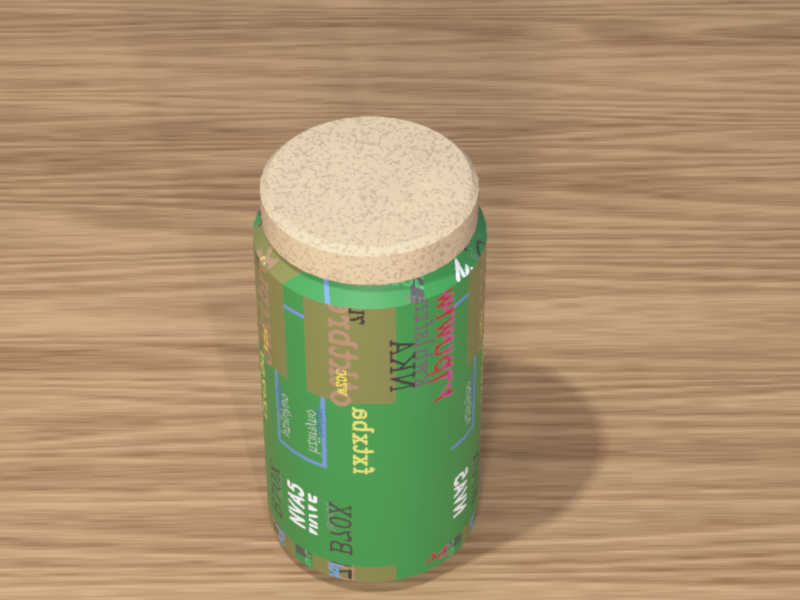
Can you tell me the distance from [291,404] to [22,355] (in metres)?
0.168

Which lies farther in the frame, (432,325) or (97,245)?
(97,245)

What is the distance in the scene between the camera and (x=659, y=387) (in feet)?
2.766

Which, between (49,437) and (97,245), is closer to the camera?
(49,437)

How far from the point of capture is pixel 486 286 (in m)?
0.884

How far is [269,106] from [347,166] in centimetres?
27.1

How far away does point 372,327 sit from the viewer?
27.14 inches

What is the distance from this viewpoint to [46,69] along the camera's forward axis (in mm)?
987

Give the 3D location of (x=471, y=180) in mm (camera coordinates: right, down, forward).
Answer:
(21, -36, 697)

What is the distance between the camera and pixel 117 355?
0.856m

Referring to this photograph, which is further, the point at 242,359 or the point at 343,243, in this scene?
the point at 242,359

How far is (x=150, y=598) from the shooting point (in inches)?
30.26

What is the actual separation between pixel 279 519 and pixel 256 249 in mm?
112

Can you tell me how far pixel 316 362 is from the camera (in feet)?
2.310

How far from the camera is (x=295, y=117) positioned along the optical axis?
0.962 meters

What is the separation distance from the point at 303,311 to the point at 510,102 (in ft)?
0.982

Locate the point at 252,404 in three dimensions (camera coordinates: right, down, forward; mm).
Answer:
(-53, 38, 836)

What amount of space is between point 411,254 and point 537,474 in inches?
6.27

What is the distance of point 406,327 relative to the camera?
2.269 ft

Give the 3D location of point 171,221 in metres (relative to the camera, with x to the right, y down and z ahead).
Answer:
(-0.090, -0.031, 0.912)

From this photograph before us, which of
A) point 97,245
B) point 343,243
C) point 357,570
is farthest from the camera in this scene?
point 97,245

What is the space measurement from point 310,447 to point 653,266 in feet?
0.698

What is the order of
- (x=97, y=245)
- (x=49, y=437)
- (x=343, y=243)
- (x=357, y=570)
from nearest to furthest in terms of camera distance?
(x=343, y=243) → (x=357, y=570) → (x=49, y=437) → (x=97, y=245)
